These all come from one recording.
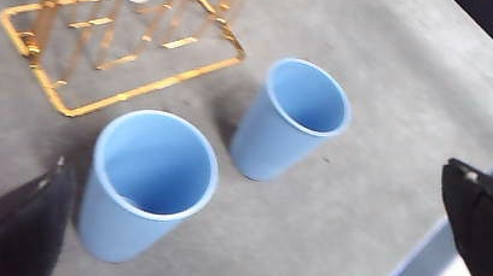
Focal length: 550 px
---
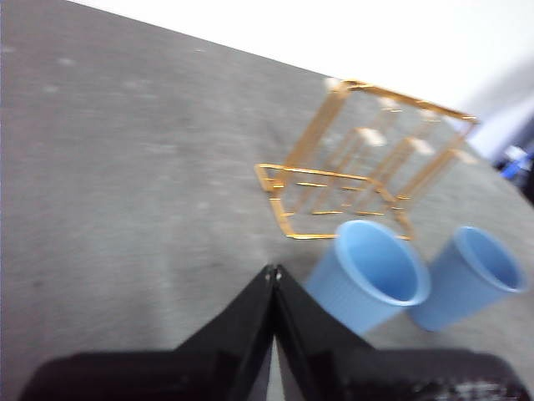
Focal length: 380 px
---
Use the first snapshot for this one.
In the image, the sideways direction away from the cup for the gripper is right.
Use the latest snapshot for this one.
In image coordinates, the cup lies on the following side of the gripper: right.
